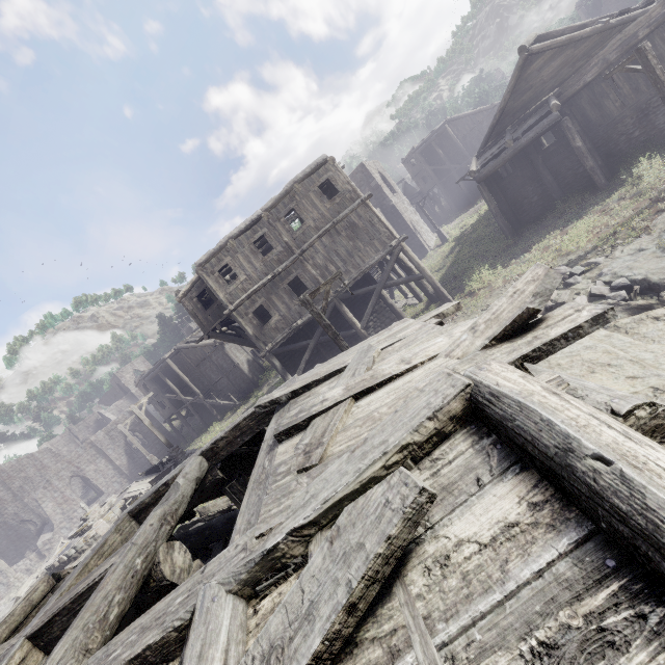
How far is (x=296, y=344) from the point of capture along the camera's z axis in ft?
58.6

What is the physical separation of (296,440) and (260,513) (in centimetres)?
113

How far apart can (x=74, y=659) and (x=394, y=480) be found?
3.81 m

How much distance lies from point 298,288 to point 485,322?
21.7 metres

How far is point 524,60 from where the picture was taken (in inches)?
670

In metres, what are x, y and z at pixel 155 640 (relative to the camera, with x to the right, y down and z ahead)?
(-1.14, 1.98, 2.14)

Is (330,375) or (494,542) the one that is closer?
(494,542)

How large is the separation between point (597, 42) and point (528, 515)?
2349cm

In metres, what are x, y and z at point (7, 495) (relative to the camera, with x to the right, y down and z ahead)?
(-45.99, 23.03, 47.09)

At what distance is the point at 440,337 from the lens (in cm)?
416

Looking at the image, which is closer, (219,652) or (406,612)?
(406,612)

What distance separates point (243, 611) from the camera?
6.68ft

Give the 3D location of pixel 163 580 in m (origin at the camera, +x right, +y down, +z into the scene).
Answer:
(-2.22, 3.26, 4.38)

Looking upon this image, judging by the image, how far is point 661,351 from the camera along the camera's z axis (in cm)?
648

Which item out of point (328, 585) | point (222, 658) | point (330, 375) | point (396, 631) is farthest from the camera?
point (330, 375)

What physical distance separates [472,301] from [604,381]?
9828 mm

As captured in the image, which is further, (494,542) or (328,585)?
(328,585)

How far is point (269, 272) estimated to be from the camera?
1742 cm

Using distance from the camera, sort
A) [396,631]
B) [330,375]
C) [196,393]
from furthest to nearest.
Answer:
[196,393] > [330,375] > [396,631]

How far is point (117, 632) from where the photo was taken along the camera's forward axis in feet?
14.7

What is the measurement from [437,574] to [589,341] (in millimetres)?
8782

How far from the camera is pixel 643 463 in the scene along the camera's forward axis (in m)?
1.18

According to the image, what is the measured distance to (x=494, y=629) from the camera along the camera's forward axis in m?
1.25
